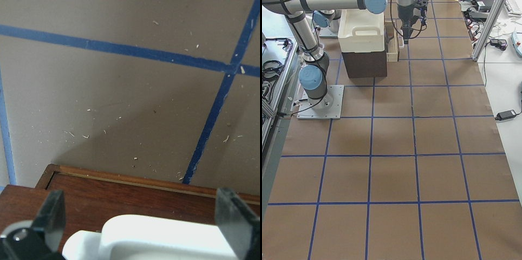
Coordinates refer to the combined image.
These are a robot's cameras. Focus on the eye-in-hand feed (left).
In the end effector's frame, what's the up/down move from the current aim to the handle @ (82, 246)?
Down by 2 inches
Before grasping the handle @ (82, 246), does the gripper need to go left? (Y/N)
Y
